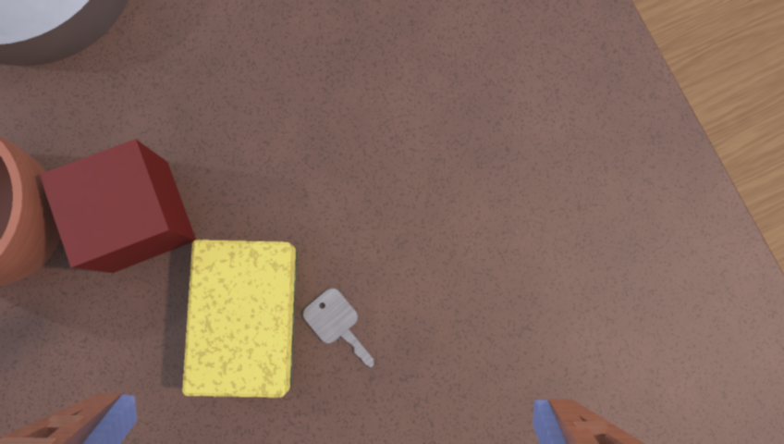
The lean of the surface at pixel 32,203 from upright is 2°.
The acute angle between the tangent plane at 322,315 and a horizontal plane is 0°.
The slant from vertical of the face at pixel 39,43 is 1°.
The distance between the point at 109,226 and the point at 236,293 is 7.9 cm.
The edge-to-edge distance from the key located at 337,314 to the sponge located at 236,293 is 0.6 cm.
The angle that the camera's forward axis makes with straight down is 8°.
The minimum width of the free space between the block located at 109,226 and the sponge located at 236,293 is 0.7 cm.
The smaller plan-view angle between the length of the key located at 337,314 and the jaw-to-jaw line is 49°.
